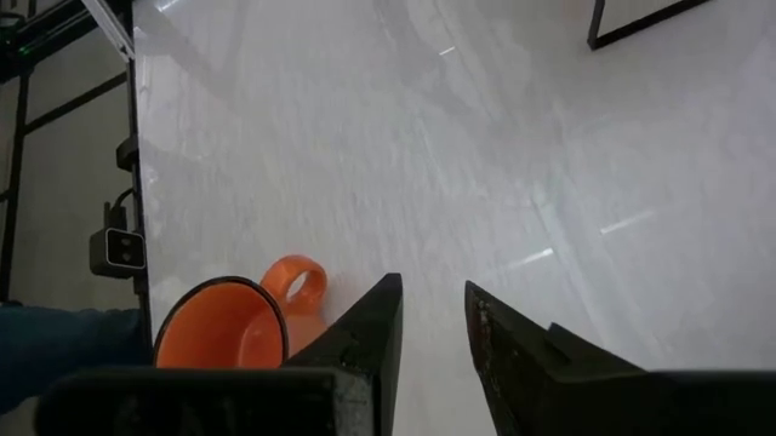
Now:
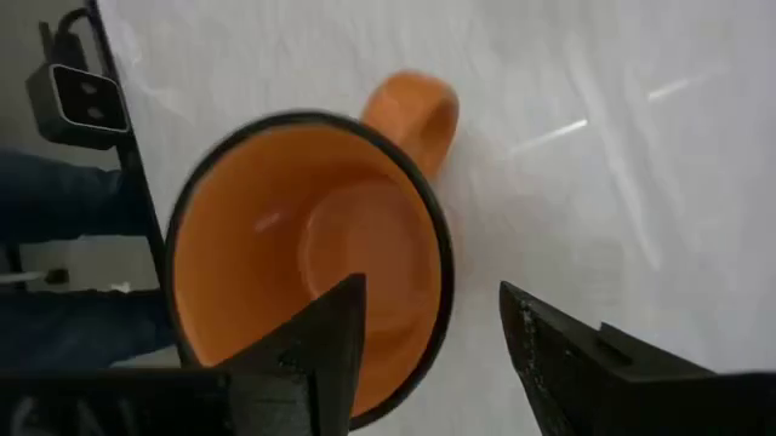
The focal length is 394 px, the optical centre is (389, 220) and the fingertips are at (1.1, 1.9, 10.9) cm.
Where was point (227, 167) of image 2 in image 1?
[193, 304]
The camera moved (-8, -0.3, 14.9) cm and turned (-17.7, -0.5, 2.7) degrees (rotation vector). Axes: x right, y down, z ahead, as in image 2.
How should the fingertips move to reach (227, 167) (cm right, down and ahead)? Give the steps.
Match in image 1: (193, 304)
Lens distortion: small, but there's too little parallax to triangulate reliably
Depth by eye ≈ 15.0 cm
Right of the camera = (x - centre x) × depth / focal length = (227 - 389) × 15.0 / 394 = -6.2 cm
Down from the camera = (y - centre y) × depth / focal length = (167 - 220) × 15.0 / 394 = -2.0 cm
From the fingertips = (right, down, depth) - fingertips = (-6.2, -2.0, 15.0) - (1.1, 1.9, 10.9) = (-7.3, -3.9, 4.1) cm
Would closing now pinch that exact spot? no
